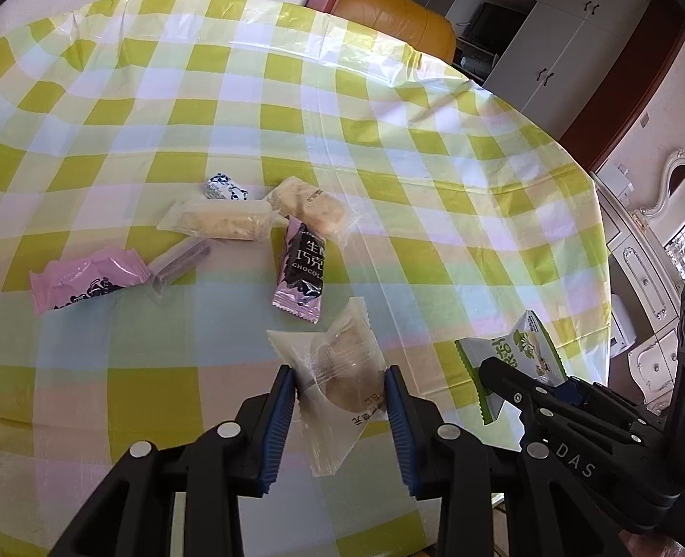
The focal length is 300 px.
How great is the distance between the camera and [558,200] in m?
0.360

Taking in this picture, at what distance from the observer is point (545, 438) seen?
0.086m

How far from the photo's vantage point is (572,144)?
1.146 meters

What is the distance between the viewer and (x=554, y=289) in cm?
34.9

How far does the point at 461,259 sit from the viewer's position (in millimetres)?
308

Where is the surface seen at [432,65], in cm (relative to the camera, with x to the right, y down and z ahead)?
(17.1, -41.0, 44.7)

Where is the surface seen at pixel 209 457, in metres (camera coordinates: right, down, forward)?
(-0.033, 0.044, 0.060)

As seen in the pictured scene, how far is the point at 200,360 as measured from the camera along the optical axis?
0.153 metres

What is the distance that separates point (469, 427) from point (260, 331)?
0.165 metres

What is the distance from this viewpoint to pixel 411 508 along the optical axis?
0.457 ft

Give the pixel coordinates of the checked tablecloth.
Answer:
(388, 138)

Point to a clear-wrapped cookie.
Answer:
(344, 375)

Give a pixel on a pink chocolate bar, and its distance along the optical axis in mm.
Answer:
[300, 271], 188 mm

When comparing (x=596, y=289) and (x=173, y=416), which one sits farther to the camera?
(x=596, y=289)

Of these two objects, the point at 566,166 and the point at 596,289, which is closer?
the point at 596,289

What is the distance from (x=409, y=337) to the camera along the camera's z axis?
8.59 inches

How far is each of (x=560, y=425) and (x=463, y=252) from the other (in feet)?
0.852

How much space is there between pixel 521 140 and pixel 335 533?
57.9 cm

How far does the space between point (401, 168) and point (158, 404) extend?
1.205 feet

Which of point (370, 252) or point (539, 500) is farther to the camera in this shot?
point (370, 252)
